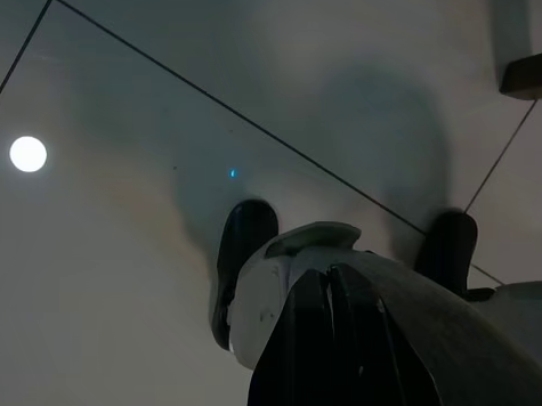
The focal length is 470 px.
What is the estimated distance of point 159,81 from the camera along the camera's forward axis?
0.57 meters

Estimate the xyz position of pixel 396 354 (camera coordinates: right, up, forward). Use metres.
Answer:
(0.021, -0.025, 0.075)

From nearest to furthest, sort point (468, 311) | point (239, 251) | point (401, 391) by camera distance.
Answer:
point (401, 391) < point (468, 311) < point (239, 251)

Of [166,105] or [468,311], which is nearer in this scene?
[468,311]

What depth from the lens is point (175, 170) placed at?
58.1 cm

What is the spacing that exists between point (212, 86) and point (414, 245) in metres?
0.34

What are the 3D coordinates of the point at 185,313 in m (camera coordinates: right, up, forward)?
(-0.109, -0.142, 0.600)

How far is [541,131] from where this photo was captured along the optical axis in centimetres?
64.8

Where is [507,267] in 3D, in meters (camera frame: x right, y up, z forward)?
(0.341, -0.093, 0.658)

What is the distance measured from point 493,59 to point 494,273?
29.6cm

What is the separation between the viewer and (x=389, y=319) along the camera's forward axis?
0.269ft

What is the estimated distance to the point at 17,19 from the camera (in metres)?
0.54

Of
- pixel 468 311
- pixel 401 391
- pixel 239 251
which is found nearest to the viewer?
pixel 401 391

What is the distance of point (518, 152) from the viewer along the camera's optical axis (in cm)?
64.4

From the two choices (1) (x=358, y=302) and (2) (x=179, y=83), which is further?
(2) (x=179, y=83)

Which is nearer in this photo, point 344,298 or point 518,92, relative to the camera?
point 344,298

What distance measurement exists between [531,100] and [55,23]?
61.6 cm

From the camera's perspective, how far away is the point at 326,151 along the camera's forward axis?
60.6cm

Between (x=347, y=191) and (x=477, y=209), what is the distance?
190mm

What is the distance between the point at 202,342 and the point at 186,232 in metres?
0.15

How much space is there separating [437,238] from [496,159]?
14.5 centimetres

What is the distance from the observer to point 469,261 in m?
0.61

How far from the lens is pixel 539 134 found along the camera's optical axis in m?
0.65
